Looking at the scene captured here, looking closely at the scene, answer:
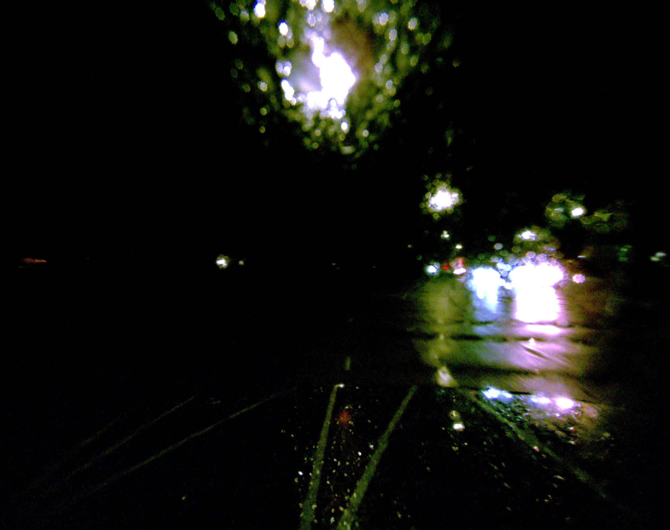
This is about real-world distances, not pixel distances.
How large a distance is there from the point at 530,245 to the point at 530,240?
165 centimetres

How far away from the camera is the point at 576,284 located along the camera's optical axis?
19445 millimetres

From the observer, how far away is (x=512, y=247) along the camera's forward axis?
69580mm

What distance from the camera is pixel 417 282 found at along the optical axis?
70.4 ft

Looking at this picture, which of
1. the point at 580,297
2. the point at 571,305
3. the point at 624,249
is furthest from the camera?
the point at 624,249

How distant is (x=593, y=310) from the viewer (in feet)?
27.3

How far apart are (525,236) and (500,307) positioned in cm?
7602

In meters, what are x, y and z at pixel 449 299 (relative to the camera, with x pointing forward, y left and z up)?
(11.44, -5.49, -1.52)

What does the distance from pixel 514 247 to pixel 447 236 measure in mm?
47394

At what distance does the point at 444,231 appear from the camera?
3511cm

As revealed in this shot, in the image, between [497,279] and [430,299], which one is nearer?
[430,299]

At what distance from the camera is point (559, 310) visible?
8.46 m

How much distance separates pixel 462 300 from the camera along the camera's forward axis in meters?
10.8

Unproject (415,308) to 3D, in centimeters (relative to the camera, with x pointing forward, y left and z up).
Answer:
(902, -302, -157)

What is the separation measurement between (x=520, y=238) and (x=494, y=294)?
71.9m

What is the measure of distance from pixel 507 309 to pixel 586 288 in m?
13.6

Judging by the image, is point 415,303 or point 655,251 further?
point 655,251

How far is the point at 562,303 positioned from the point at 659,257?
56583 millimetres

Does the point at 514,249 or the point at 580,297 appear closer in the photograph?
the point at 580,297

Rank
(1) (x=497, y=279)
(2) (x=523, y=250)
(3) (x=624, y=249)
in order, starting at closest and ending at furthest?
(1) (x=497, y=279)
(3) (x=624, y=249)
(2) (x=523, y=250)

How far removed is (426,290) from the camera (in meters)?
15.6

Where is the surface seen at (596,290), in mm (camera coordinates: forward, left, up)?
(13866, -15344, -1366)

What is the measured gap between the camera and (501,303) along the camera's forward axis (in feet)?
33.0
